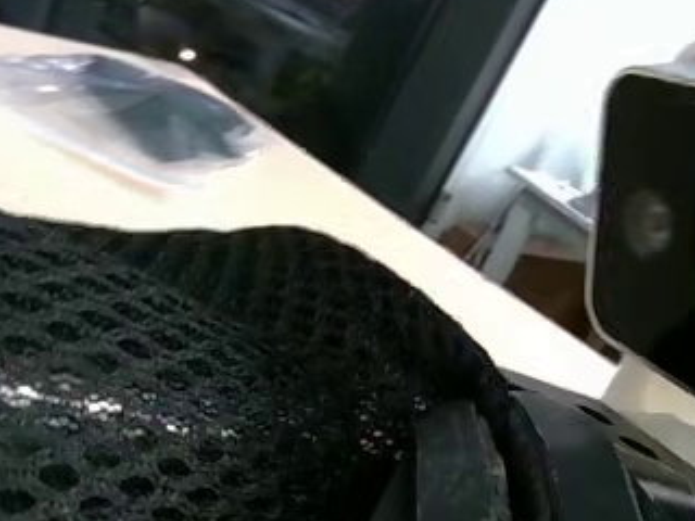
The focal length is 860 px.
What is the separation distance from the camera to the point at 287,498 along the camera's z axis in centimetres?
8.2

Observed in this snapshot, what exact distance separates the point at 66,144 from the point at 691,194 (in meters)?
0.501

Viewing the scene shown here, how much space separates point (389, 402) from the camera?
96 millimetres

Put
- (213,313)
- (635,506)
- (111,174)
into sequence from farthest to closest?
(111,174)
(213,313)
(635,506)

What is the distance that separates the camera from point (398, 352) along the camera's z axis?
0.338 feet

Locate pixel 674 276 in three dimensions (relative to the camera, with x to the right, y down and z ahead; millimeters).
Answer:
(43, 2, 111)

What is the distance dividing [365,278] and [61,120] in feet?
1.700

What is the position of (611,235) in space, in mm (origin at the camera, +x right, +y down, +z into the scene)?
(36, -3, 116)

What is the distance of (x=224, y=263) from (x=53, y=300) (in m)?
0.027

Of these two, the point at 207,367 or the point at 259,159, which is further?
the point at 259,159

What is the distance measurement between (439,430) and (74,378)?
1.33 inches

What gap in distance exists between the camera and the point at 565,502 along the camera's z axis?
0.067m

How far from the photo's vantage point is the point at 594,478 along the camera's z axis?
7.1 cm

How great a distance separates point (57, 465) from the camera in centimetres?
7.1

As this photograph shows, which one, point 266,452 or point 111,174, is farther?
point 111,174

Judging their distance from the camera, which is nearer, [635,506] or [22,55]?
[635,506]

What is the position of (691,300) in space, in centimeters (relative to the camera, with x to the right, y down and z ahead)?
(4.5, 0.5, 11.0)

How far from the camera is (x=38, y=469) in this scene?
70mm

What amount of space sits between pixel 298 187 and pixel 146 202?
196mm

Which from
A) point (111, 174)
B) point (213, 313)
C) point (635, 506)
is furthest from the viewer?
point (111, 174)

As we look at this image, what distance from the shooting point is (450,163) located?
102.6 cm

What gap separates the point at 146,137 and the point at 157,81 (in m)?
0.110

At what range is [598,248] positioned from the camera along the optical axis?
11.9cm
